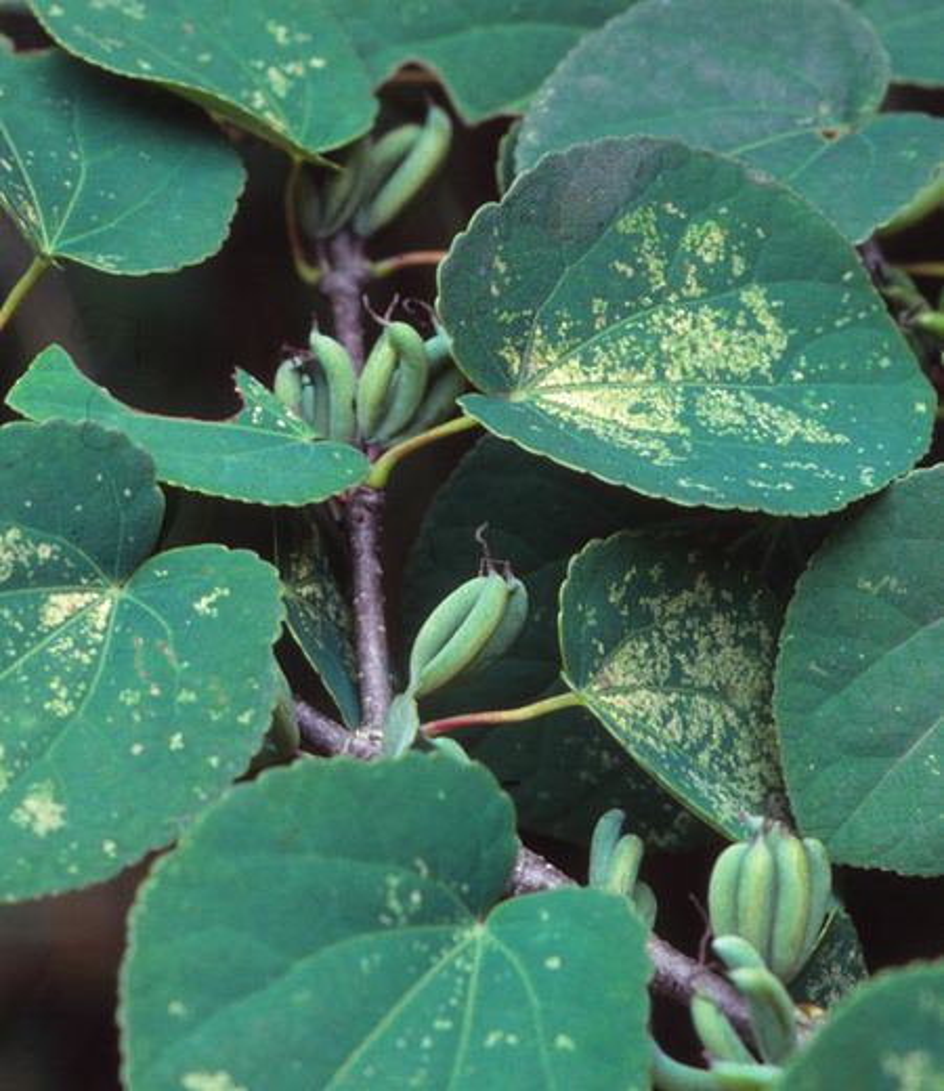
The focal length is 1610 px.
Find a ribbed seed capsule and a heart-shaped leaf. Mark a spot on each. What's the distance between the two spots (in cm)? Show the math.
Ribbed seed capsule: pixel (773, 894), depth ~ 16.3 cm
Heart-shaped leaf: pixel (682, 334), depth ~ 19.7 cm
Gap across the image ~ 6.1 cm
Depth gap = 19.7 - 16.3 = 3.4 cm
Total distance = sqrt(gap across the image**2 + depth gap**2) = sqrt(6.1**2 + 3.4**2) = 7.0 cm
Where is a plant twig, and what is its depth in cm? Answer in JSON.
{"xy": [552, 878], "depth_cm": 17.3}
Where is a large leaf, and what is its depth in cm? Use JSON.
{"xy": [374, 947], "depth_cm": 15.1}
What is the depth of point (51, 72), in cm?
21.4
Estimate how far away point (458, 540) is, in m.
0.22
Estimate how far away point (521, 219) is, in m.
0.19
